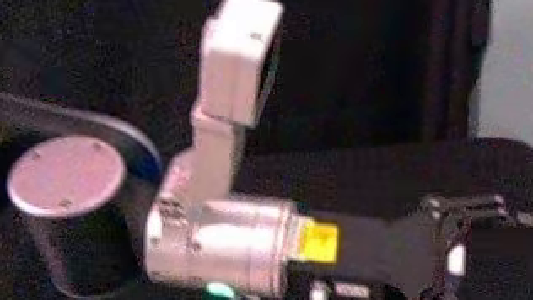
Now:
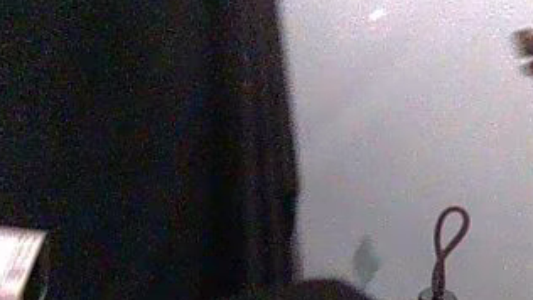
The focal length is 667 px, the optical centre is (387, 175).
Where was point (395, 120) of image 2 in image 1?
out of view
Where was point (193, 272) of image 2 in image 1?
[368, 114]
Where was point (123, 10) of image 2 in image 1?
out of view
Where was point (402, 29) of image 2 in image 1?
out of view
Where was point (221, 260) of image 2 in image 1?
[397, 106]
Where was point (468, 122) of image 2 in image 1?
out of view
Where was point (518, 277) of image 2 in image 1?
out of view
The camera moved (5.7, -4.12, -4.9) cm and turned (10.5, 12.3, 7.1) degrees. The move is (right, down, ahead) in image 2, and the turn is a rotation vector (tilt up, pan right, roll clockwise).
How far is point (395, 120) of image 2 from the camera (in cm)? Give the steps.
Match in image 1: out of view, so can't triangulate
Estimated depth ~ 77.4 cm
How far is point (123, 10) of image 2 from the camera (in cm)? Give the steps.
Match in image 1: out of view, so can't triangulate
Estimated depth ~ 88.5 cm
